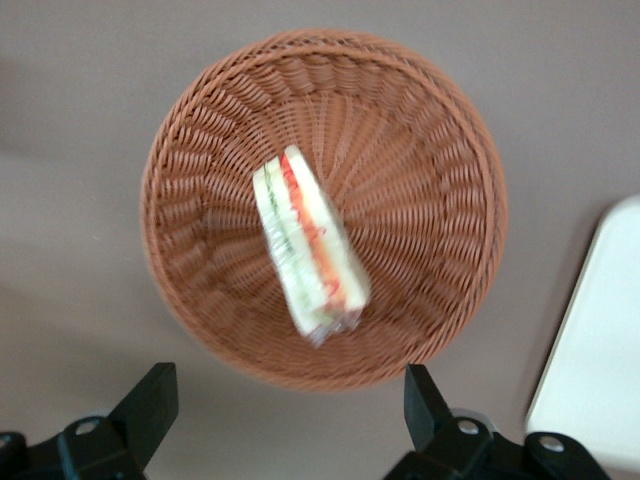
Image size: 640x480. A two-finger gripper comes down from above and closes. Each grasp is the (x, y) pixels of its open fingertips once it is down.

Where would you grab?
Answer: [[267, 283], [362, 247]]

